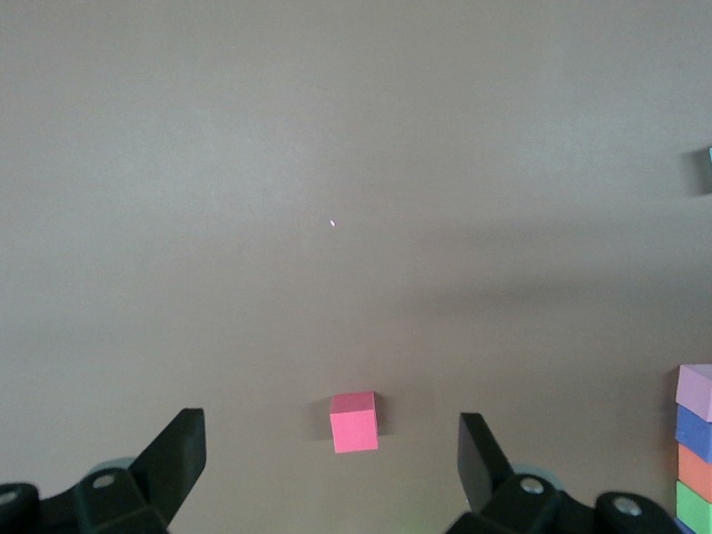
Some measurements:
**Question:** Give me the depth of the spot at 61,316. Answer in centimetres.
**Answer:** 62.2 cm

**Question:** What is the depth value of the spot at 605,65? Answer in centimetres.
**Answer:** 56.1 cm

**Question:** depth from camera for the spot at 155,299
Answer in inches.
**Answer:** 24.3 in

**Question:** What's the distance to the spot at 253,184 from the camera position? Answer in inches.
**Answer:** 23.2 in

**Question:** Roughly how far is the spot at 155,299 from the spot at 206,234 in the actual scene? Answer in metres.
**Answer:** 0.124 m

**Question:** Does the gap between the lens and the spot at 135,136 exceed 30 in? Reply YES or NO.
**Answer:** NO

